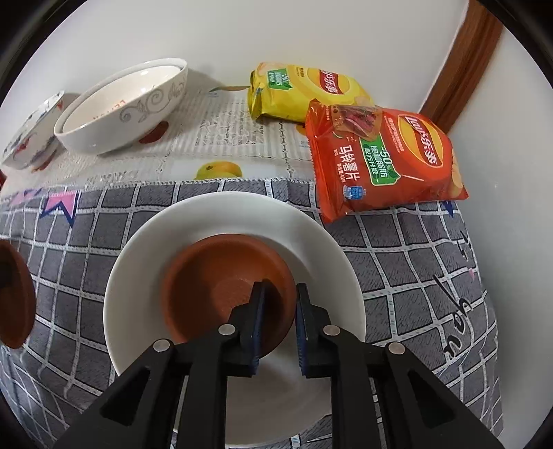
What depth would a depth sensor at the camera report for point (x=226, y=159)? around 18.8 cm
What distance separates point (x=297, y=89) from the camera? around 20.0 cm
Estimate depth: point (x=290, y=211). around 10.7 cm
Is point (x=363, y=155) at less than 10 cm from the camera? (Y/N) N
Which is farther away in this picture, point (x=410, y=145) or point (x=273, y=99)? point (x=273, y=99)
Let me know whether point (x=379, y=284) is farther from the camera than 8 cm. (Y/N) Y
need distance point (x=363, y=155) to point (x=273, y=99) around 12.2 cm
